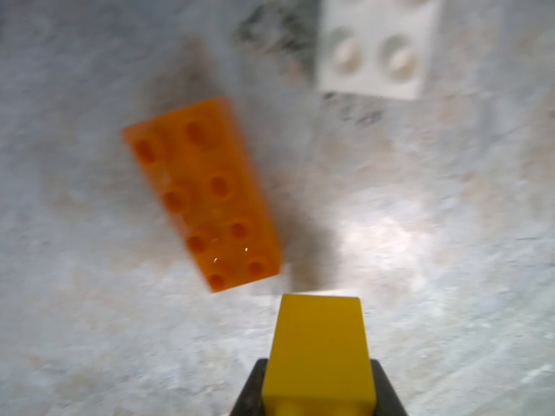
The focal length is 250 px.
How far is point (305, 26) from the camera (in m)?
0.09
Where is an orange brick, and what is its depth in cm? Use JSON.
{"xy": [188, 150], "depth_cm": 8.1}
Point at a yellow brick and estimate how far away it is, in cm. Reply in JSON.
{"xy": [318, 383], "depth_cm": 8.3}
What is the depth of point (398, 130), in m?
0.10
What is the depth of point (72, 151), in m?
0.10
